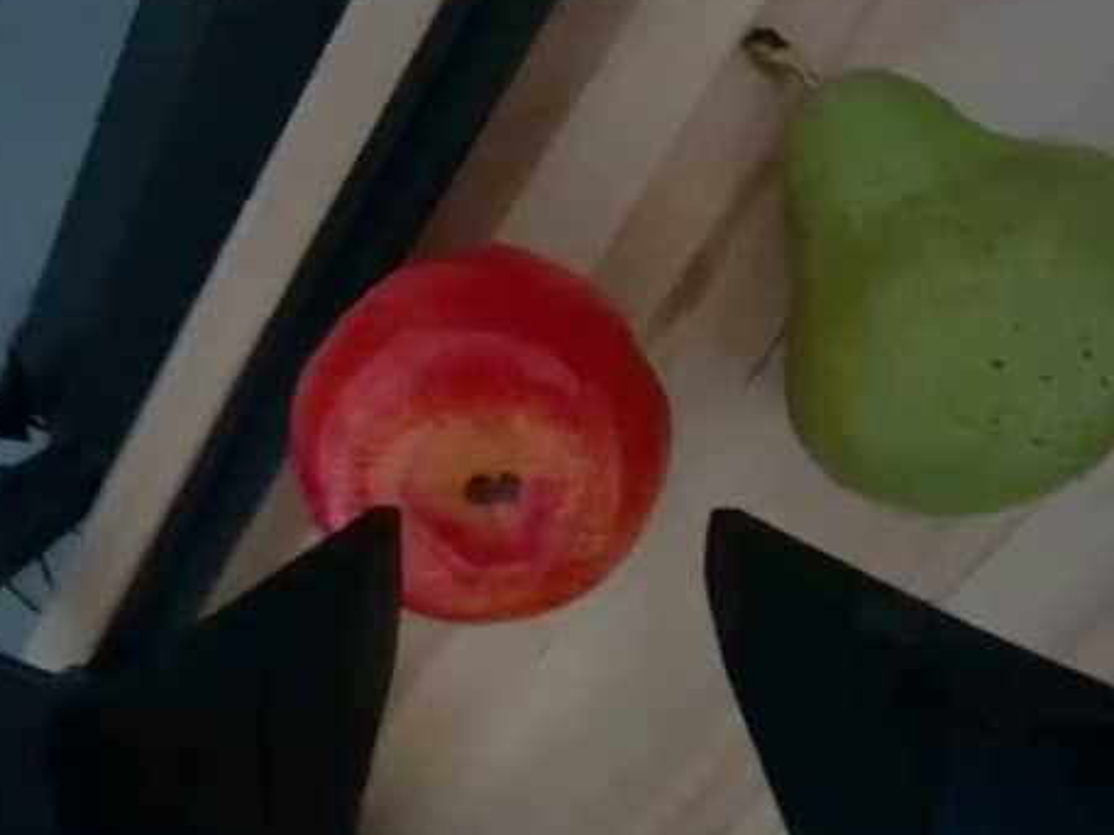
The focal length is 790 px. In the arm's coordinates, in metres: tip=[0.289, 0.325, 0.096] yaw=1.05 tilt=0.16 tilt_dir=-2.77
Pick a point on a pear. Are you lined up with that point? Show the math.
Pear: at (1010, 308)
Spot straight below the gripper: (575, 483)
Offset right in the image ≈ 0.070 m
Offset up in the image ≈ 0.029 m
Image right, in the arm's axes = (cos(yaw), sin(yaw)) = (cos(1.05), sin(1.05)) = (0.498, 0.867)
Image up, in the arm's axes = (-sin(yaw), cos(yaw)) = (-0.867, 0.498)
Move = offset right × image right + offset up × image up = 0.070 × (0.498, 0.867) + 0.029 × (-0.867, 0.498) = (0.010, 0.075) m
New position = tip + move = (0.289, 0.325) + (0.010, 0.075) = (0.299, 0.400) m
Length of the move = √(0.010² + 0.075²) = 0.076 m
Lined up (within 0.02 m)? 0.076 ≥ 0.02, so no
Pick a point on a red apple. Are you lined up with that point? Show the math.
Red apple: at (482, 408)
Spot straight below the gripper: (575, 483)
Offset right in the image ≈ -0.016 m
Offset up in the image ≈ 0.013 m
Image right, in the arm's axes = (cos(yaw), sin(yaw)) = (cos(1.05), sin(1.05)) = (0.498, 0.867)
Image up, in the arm's axes = (-sin(yaw), cos(yaw)) = (-0.867, 0.498)
Move = offset right × image right + offset up × image up = -0.016 × (0.498, 0.867) + 0.013 × (-0.867, 0.498) = (-0.019, -0.007) m
New position = tip + move = (0.289, 0.325) + (-0.019, -0.007) = (0.270, 0.318) m
Length of the move = √((-0.019)² + (-0.007)²) = 0.02025 m
Lined up (within 0.02 m)? 0.02025 ≥ 0.02, so no
